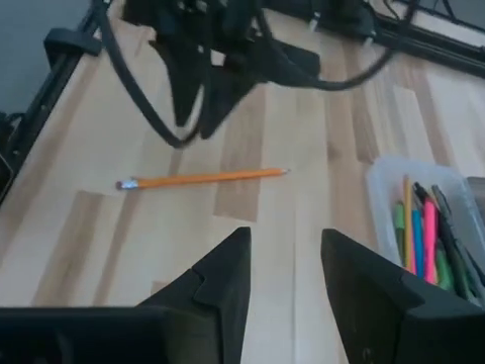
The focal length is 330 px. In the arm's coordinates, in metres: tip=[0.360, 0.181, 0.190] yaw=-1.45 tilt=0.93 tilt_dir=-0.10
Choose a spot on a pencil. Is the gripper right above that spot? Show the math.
Pencil: pixel (200, 179)
Spot straight below the gripper: (199, 326)
Offset right in the image ≈ -0.011 m
Offset up in the image ≈ 0.143 m
Image right, in the arm's axes = (cos(yaw), sin(yaw)) = (cos(-1.45), sin(-1.45)) = (0.121, -0.993)
Image up, in the arm's axes = (-sin(yaw), cos(yaw)) = (0.993, 0.121)
Move = offset right × image right + offset up × image up = -0.011 × (0.121, -0.993) + 0.143 × (0.993, 0.121) = (0.141, 0.028) m
Target = tip + move = (0.360, 0.181) + (0.141, 0.028) = (0.501, 0.209) m
Distance to move = √(0.141² + 0.028²) = 0.144 m
Lined up (within 0.02 m)? 0.144 ≥ 0.02, so no
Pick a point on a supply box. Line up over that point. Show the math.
Supply box: pixel (438, 243)
Spot straight below the gripper: (199, 326)
Offset right in the image ≈ 0.262 m
Offset up in the image ≈ 0.095 m
Image right, in the arm's axes = (cos(yaw), sin(yaw)) = (cos(-1.45), sin(-1.45)) = (0.121, -0.993)
Image up, in the arm's axes = (-sin(yaw), cos(yaw)) = (0.993, 0.121)
Move = offset right × image right + offset up × image up = 0.262 × (0.121, -0.993) + 0.095 × (0.993, 0.121) = (0.126, -0.249) m
Target = tip + move = (0.360, 0.181) + (0.126, -0.249) = (0.486, -0.068) m
Distance to move = √(0.126² + (-0.249)²) = 0.279 m
Already lined up (within 0.02 m)? 0.279 ≥ 0.02, so no
